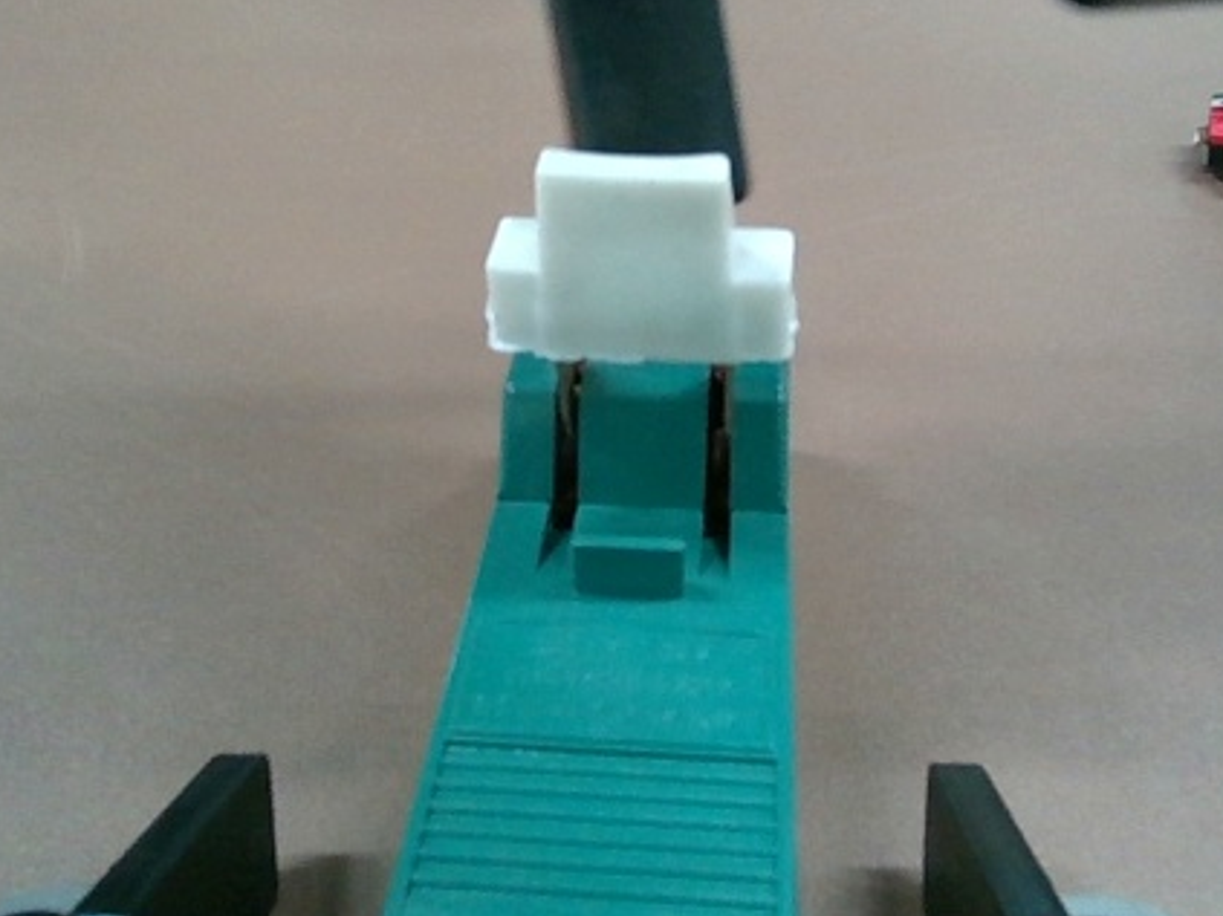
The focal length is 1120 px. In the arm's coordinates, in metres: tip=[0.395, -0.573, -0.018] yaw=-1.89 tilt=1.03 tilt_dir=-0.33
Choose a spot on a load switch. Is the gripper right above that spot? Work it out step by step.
Load switch: at (605, 686)
Spot straight below the gripper: (600, 828)
Error right in the image ≈ 0.003 m
Error up in the image ≈ -0.004 m
Image right, in the arm's axes = (cos(yaw), sin(yaw)) = (cos(-1.89), sin(-1.89)) = (-0.314, -0.949)
Image up, in the arm's axes = (-sin(yaw), cos(yaw)) = (0.949, -0.314)
Move = error right × image right + error up × image up = 0.003 × (-0.314, -0.949) + (-0.004) × (0.949, -0.314) = (-0.005, -0.002) m
New position = tip + move = (0.395, -0.573) + (-0.005, -0.002) = (0.390, -0.575) m
Distance to move = √((-0.005)² + (-0.002)²) = 0.005 m
Lined up (within 0.02 m)? 0.005 < 0.02, so yes
